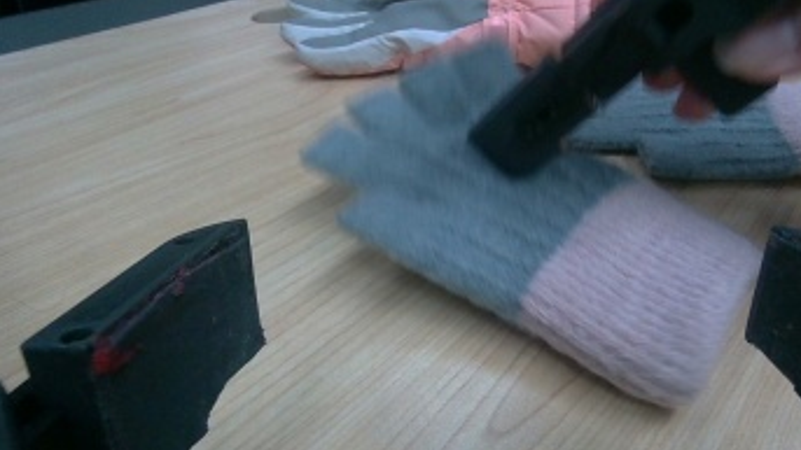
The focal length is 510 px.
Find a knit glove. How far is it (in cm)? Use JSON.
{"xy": [566, 245], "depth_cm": 16.2}
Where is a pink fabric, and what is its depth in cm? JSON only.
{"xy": [638, 287], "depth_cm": 15.1}
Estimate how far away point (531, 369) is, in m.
0.152
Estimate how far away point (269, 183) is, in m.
0.235
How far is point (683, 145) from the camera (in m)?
0.233
